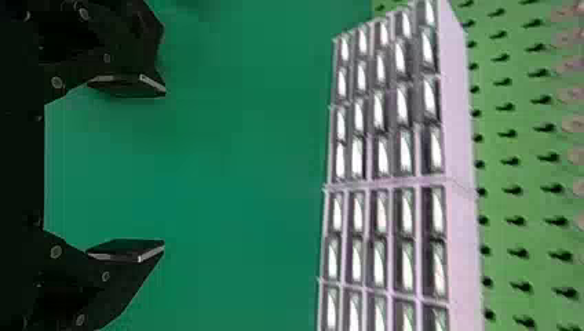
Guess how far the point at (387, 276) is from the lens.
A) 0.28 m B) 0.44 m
B
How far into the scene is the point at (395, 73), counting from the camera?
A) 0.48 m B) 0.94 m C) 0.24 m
A
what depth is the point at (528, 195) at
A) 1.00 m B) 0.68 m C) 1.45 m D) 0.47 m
D
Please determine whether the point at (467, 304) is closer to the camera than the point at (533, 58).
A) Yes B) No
A
